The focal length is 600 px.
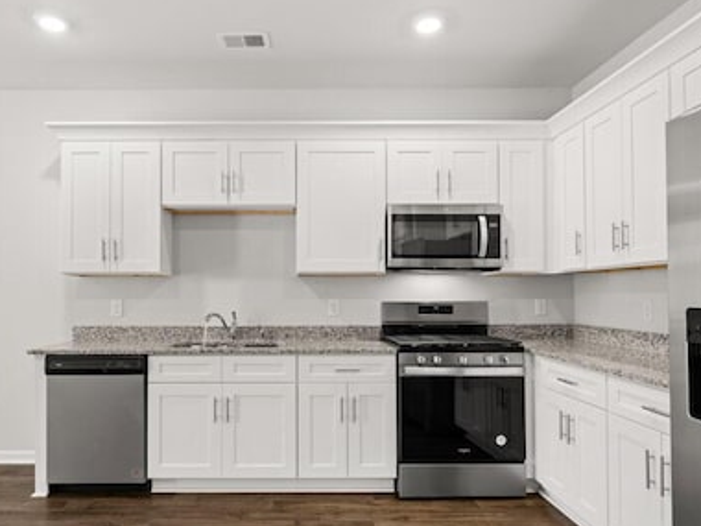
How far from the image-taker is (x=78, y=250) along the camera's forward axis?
394 centimetres

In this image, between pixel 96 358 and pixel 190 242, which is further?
pixel 190 242

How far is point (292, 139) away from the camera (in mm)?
4056

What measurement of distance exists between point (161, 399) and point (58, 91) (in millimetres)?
2484

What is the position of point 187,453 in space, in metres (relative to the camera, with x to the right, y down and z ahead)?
(-1.03, 1.19, 3.63)

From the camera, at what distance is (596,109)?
352cm

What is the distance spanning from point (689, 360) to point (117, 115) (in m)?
3.99

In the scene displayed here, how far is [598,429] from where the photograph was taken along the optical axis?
3.02 meters

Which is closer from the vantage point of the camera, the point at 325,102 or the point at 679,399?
the point at 679,399

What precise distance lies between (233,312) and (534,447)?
87.0 inches

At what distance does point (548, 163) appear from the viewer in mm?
4198

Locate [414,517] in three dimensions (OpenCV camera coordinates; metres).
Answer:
(0.35, 1.43, 3.35)

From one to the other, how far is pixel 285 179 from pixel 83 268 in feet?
4.93

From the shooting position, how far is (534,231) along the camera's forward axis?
165 inches

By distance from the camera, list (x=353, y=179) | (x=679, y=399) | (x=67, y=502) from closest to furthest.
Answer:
(x=679, y=399)
(x=67, y=502)
(x=353, y=179)

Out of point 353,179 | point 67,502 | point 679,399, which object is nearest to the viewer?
point 679,399

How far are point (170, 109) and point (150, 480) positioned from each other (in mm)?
2648

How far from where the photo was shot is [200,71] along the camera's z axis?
4.09m

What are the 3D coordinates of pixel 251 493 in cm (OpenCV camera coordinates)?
(-63, 146, 368)

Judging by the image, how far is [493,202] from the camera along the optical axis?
13.7 ft

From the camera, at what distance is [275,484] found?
370cm

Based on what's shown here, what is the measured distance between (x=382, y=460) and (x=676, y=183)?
96.2 inches
